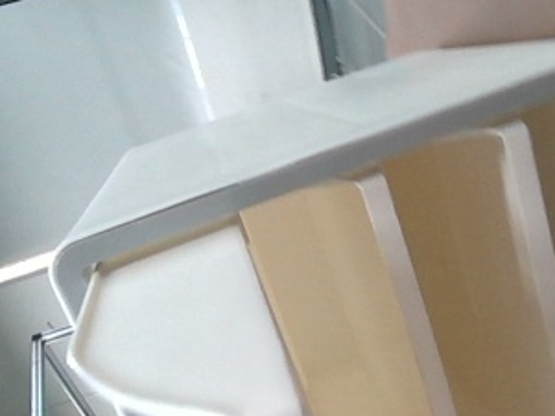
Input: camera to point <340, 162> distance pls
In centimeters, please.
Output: 30.0 cm
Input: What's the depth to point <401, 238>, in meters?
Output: 0.316 m
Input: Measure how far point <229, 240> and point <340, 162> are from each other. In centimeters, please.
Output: 5.6 cm
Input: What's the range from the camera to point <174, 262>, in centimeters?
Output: 29.7 cm
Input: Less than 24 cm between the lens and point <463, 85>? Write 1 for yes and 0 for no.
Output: 0
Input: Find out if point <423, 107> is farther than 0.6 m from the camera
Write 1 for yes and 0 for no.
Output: 0
